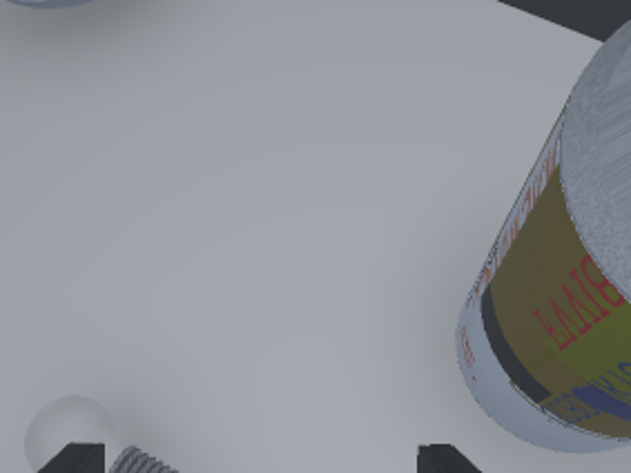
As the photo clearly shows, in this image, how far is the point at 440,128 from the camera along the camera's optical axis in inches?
9.59

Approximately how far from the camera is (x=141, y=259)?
231 mm

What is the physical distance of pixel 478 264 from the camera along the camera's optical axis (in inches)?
8.76

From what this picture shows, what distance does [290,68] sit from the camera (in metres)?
0.26

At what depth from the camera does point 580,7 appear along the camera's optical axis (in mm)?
636

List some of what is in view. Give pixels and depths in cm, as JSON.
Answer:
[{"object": "bulb", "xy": [121, 456], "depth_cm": 18.3}]

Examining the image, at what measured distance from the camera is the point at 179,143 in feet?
0.82

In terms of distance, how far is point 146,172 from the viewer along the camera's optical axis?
24.5 cm

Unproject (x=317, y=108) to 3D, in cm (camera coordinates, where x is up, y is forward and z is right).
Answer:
(4.7, 25.0, 0.0)

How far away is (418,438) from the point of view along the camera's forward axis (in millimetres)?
201
